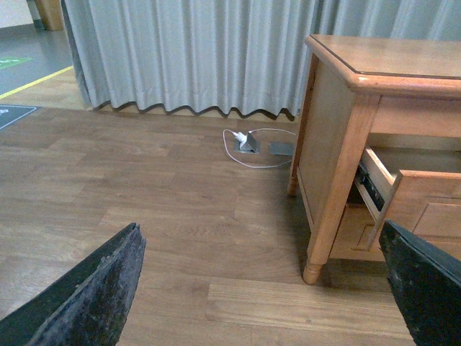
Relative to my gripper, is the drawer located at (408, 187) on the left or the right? Confirmed: right.
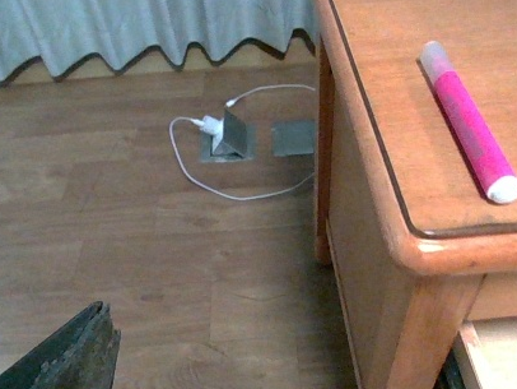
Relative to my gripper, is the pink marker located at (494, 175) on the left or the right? Confirmed: right.
